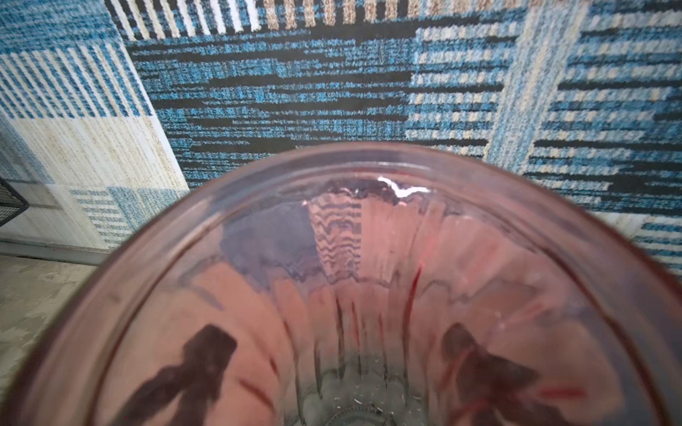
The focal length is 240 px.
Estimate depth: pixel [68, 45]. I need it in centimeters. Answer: roughly 22.3 cm
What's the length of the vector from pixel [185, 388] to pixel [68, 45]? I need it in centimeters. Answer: roughly 32.0 cm
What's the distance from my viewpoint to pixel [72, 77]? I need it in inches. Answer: roughly 9.5 in
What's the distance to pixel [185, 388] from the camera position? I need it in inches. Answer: roughly 2.8 in
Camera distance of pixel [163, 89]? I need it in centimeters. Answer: roughly 23.1 cm
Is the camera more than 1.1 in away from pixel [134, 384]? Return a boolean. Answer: true
